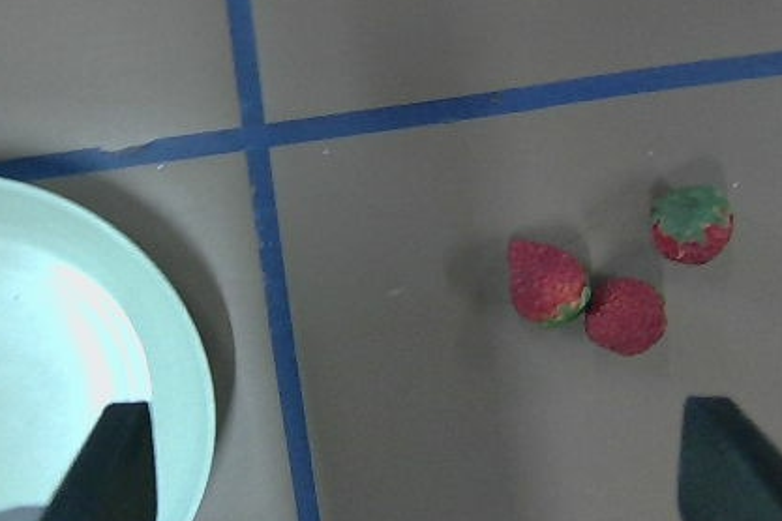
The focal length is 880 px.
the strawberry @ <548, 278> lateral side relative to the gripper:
right
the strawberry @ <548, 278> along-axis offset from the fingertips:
180mm
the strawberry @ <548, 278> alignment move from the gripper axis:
60mm right / 25mm down
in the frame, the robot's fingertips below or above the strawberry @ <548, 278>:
below
